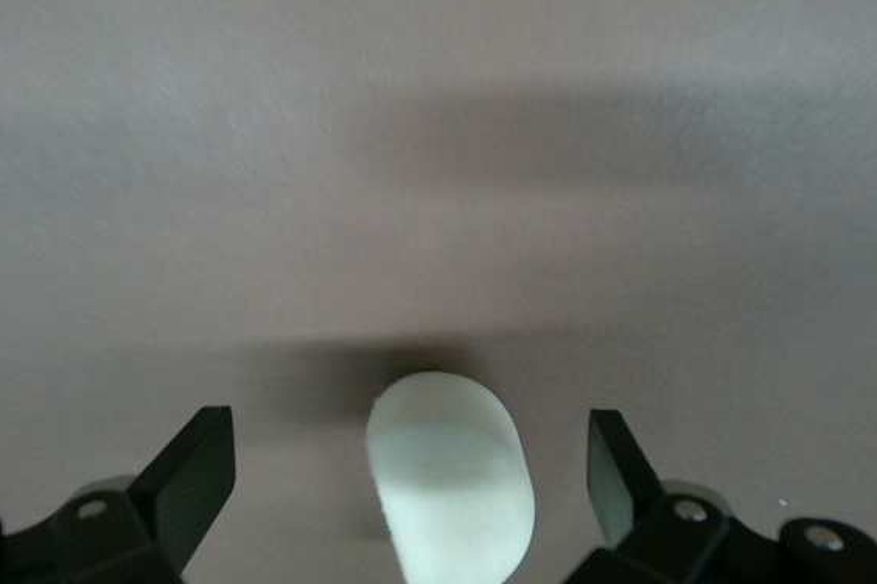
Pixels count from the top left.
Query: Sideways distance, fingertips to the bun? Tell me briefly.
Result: About 1.1 cm right.
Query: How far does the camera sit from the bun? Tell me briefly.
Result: I'd estimate 16.8 cm.
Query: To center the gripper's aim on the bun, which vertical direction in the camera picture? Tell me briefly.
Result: Camera frame says down.
